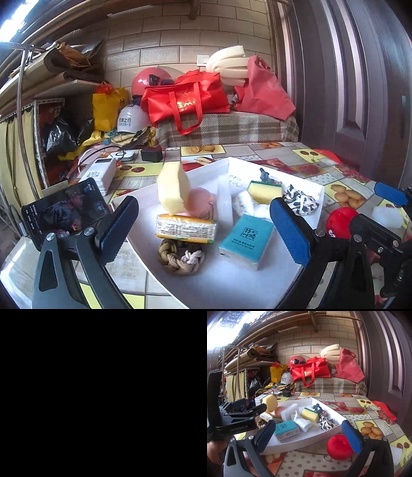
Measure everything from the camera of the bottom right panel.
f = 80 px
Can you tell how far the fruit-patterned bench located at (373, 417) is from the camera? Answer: 27.3 centimeters
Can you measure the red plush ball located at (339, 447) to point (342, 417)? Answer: 12.8 centimeters
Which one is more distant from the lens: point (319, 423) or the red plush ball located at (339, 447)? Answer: Point (319, 423)
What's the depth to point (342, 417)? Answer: 24.0 centimeters
